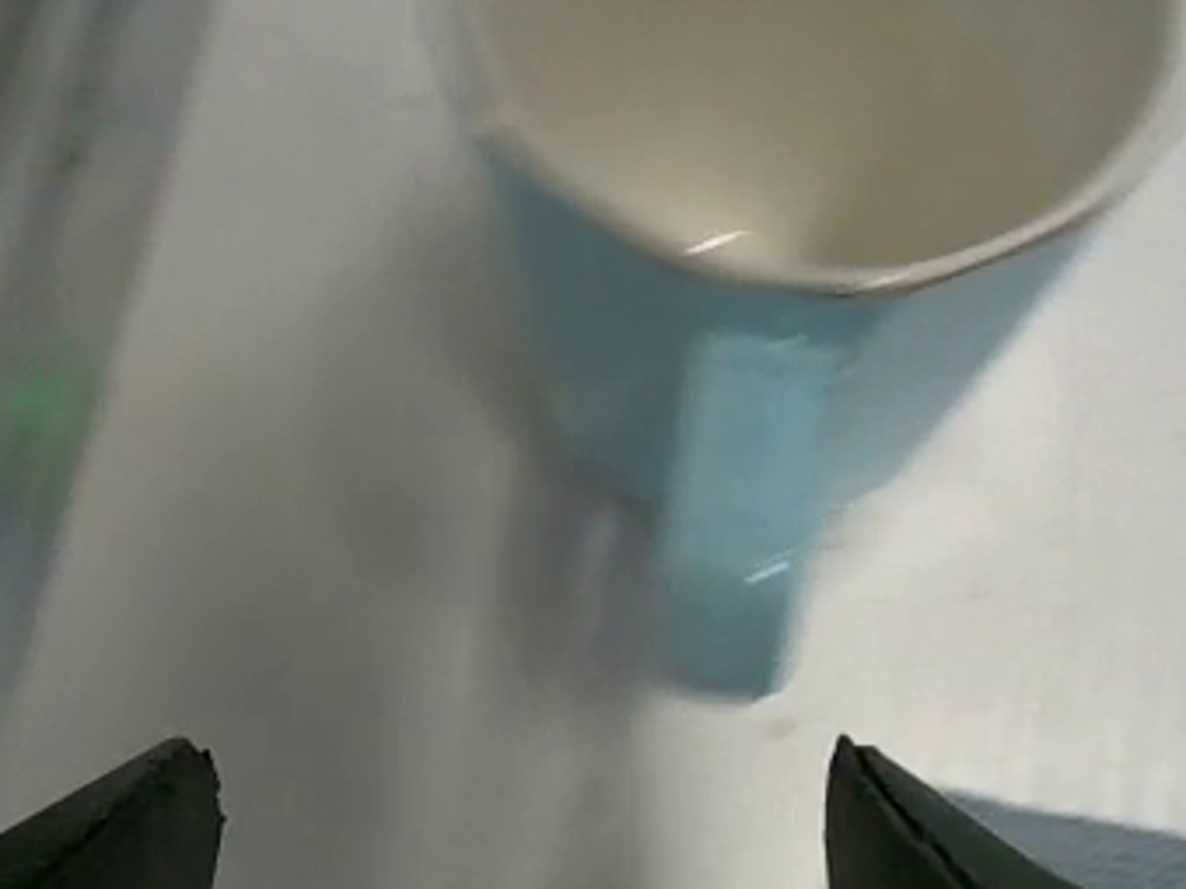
> If the cup gets towed away from the middle of the image, which side goes first, right or left?
Right.
> Measuring x from the photo's centre, increasing to the right, is the cup's horizontal error negative or positive?
Positive.
